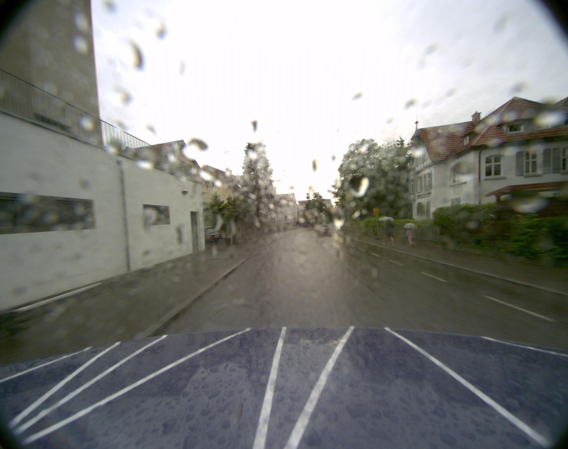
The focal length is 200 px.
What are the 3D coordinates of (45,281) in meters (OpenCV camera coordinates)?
(-4.86, 1.11, 4.06)

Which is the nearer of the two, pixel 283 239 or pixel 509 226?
pixel 509 226

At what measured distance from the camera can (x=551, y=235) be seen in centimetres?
558

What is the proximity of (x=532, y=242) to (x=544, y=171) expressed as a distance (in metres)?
17.6

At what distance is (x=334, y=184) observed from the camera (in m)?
35.2

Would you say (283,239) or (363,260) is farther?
(283,239)

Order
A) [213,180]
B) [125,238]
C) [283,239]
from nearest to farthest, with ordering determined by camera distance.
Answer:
[125,238], [283,239], [213,180]

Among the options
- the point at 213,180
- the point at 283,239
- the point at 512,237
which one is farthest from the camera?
the point at 213,180

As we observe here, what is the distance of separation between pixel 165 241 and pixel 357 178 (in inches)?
1185

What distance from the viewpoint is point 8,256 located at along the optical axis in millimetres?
3534

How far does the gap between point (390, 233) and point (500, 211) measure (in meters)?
4.62

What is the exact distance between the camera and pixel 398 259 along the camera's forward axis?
47.3 feet

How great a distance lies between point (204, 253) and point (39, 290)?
7.16 metres

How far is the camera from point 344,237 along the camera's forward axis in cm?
2316

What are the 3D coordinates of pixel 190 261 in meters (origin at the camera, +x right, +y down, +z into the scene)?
(-4.22, 1.54, 8.89)

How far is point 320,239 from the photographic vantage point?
20280 millimetres

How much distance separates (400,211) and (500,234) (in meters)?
28.9

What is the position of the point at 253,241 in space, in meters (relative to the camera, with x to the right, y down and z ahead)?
(-2.93, 1.32, 18.55)

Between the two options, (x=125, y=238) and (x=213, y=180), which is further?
(x=213, y=180)

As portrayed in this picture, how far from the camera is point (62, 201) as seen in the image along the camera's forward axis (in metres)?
4.39

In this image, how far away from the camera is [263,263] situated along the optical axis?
338 inches

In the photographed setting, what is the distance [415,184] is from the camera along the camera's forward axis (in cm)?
2745

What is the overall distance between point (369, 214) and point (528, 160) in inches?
722
